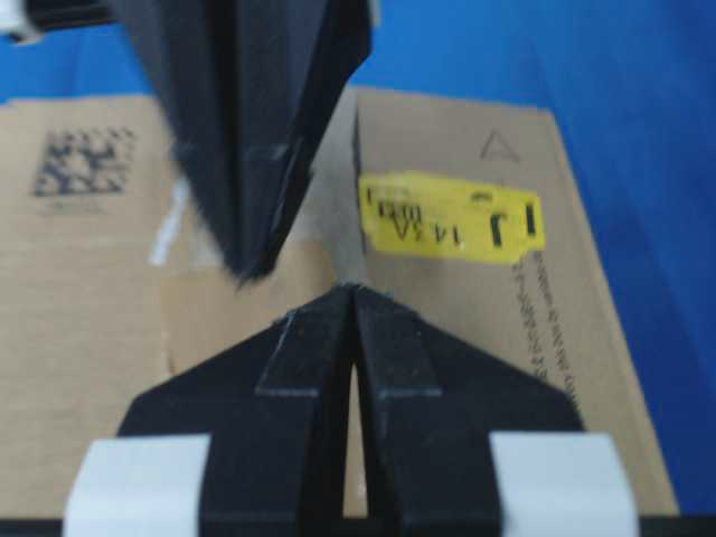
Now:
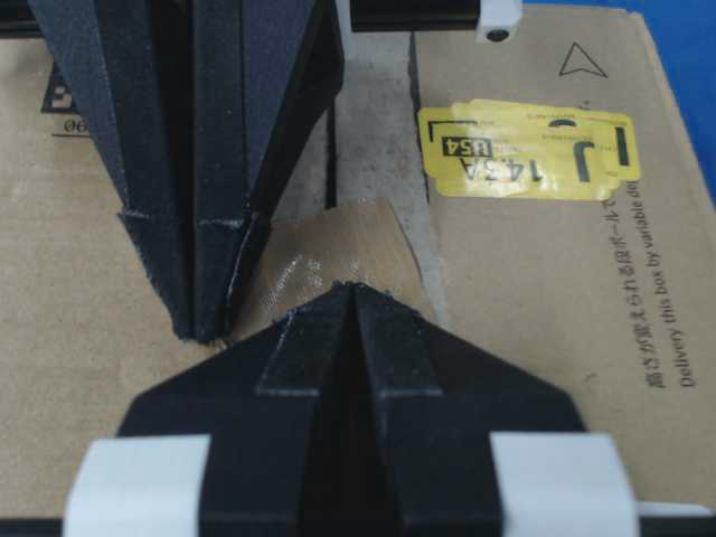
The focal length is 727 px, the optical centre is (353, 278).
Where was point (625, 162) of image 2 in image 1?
[533, 233]
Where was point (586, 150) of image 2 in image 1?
[500, 220]
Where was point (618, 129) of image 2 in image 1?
[527, 205]
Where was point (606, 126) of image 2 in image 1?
[518, 202]
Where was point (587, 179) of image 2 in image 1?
[500, 245]
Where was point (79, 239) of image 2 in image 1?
[57, 301]
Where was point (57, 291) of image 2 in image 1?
[35, 345]
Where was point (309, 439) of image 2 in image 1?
on the gripper
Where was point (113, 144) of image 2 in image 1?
moved
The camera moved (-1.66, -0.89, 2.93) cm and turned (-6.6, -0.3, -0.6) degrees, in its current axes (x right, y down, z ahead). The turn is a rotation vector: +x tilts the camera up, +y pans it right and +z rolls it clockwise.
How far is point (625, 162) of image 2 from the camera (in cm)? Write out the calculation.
Match in image 1: (533, 233)
Lens distortion: small
With the camera's turn undone = (533, 233) rotated by (6.6, 0.3, 0.6) degrees = (540, 150)
Disparity in x = 540 - 625 = -85 px
Pixels from centre = 540 - 353 = 187 px
Depth = (focal length * move right - pixels from centre * move ahead) / disparity = (727 * (-1.66) - 187 * 2.93) / (-85) = (-1206.82 - 547.91) / (-85) = -1754.73 / (-85) = 20.6 cm
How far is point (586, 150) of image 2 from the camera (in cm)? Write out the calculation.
Match in image 1: (500, 220)
Lens distortion: small
With the camera's turn undone = (500, 220) rotated by (6.6, 0.3, 0.6) degrees = (507, 136)
Disparity in x = 507 - 586 = -79 px
Pixels from centre = 507 - 353 = 154 px
Depth = (focal length * move right - pixels from centre * move ahead) / disparity = (727 * (-1.66) - 154 * 2.93) / (-79) = (-1206.82 - 451.22) / (-79) = -1658.04 / (-79) = 21.0 cm
